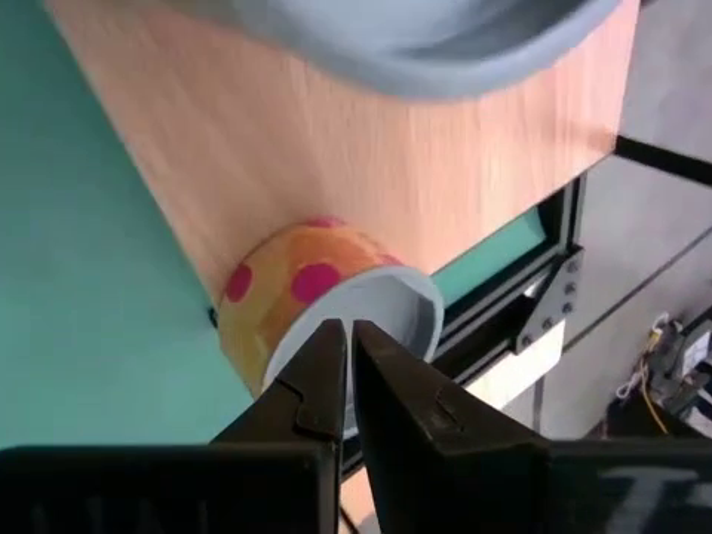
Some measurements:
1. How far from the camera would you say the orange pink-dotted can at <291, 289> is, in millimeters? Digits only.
129
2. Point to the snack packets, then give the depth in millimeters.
no snack packets in this image
